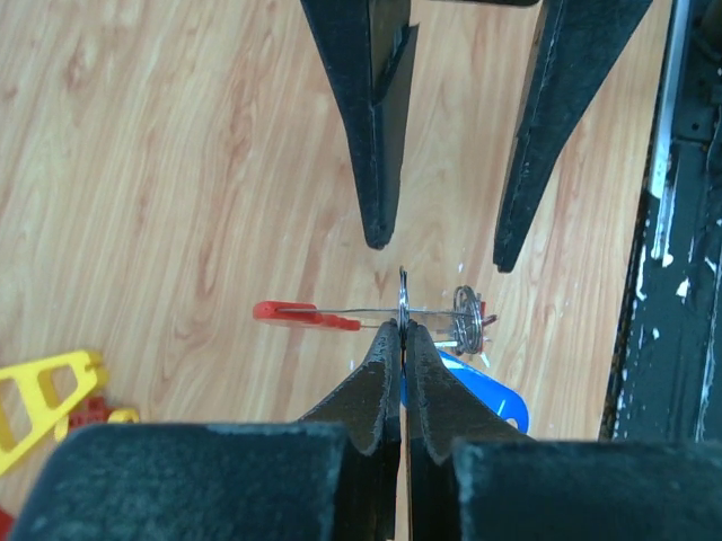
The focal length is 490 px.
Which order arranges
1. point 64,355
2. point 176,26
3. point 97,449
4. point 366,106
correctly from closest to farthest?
point 97,449, point 366,106, point 64,355, point 176,26

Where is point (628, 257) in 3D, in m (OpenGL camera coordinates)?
(0.226, 0.011, -0.391)

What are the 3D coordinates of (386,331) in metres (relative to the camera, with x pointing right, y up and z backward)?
(0.007, -0.016, -0.131)

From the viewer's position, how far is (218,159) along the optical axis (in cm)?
47.4

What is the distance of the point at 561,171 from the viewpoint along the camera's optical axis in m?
0.411

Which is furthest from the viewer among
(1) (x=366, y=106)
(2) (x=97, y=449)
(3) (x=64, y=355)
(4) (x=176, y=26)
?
(4) (x=176, y=26)

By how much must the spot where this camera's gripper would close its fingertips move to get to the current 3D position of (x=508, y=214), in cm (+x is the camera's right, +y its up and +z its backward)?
(2.4, 3.3, 2.6)

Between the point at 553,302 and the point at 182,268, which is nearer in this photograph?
the point at 553,302

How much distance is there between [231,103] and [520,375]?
36.6 cm

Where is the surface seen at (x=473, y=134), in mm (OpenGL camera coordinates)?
(101, 122, -431)

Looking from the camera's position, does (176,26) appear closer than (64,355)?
No

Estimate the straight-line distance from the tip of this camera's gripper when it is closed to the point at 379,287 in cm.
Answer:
27.9

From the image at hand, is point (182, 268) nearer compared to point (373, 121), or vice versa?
point (373, 121)

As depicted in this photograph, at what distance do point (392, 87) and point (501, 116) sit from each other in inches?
13.60

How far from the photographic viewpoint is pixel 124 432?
36mm

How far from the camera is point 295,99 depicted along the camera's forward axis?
18.44 inches

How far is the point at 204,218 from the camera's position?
18.45 inches

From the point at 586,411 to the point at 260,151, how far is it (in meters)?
0.368

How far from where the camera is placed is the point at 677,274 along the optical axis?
1.251ft

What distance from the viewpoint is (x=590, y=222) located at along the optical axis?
1.315ft

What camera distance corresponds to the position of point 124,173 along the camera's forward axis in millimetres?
491

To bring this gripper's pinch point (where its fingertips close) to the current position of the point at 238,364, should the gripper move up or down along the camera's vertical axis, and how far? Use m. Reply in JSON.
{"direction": "down", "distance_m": 0.065}

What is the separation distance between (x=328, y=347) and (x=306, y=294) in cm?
5.1

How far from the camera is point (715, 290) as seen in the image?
37.1 cm

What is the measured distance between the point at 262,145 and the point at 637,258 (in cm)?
35.2

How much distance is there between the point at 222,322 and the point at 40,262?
0.641ft

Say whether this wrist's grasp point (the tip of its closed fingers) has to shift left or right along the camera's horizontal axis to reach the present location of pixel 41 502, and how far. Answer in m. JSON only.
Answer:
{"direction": "left", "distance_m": 0.035}
